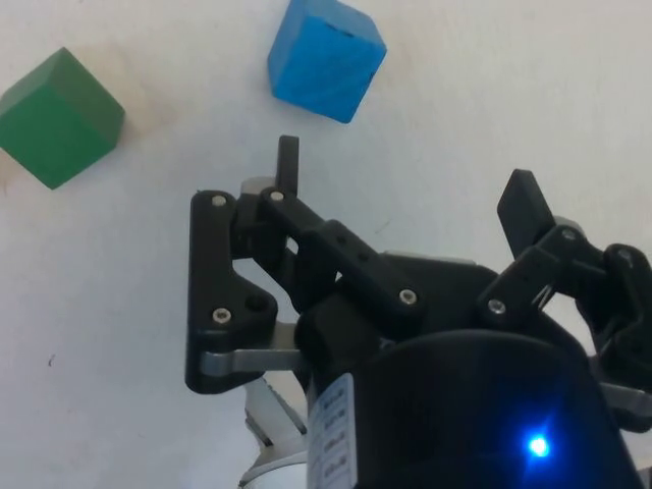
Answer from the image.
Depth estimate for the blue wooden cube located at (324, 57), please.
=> I'd estimate 33.2 centimeters.
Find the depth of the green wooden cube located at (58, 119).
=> Somewhere near 33.7 centimeters.
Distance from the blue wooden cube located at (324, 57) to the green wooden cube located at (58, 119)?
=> My estimate is 14.7 centimeters.
